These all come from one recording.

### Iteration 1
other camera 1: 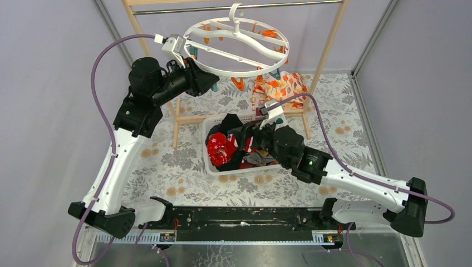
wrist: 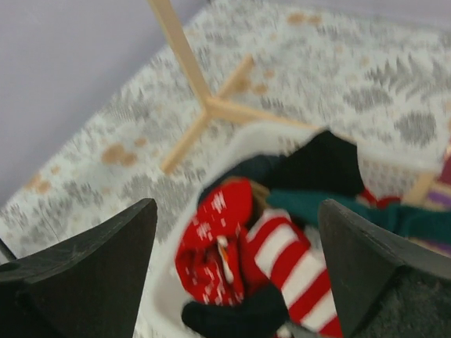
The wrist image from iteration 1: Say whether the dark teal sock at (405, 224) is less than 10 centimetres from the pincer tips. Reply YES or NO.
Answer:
NO
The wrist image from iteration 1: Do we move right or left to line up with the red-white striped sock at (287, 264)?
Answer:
right

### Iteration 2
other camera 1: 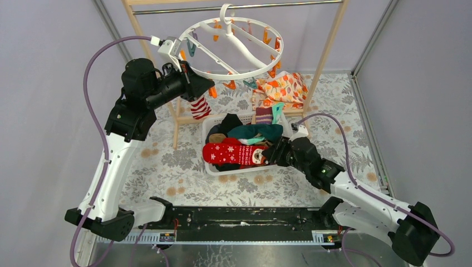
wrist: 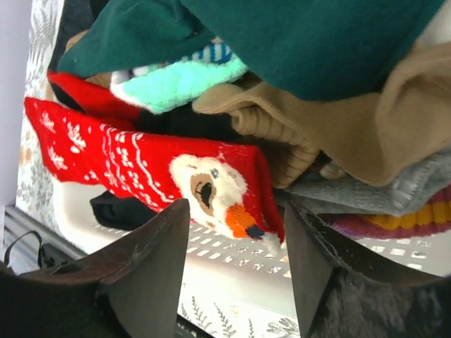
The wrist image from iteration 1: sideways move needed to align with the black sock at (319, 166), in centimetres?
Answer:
right by 8.6 centimetres
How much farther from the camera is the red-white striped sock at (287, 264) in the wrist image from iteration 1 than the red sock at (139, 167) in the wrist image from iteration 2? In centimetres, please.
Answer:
6.3 centimetres
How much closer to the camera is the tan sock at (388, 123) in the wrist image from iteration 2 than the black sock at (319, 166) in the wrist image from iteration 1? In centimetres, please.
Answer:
24.5 centimetres
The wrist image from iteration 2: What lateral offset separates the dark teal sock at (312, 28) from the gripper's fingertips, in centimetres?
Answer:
right by 2.7 centimetres
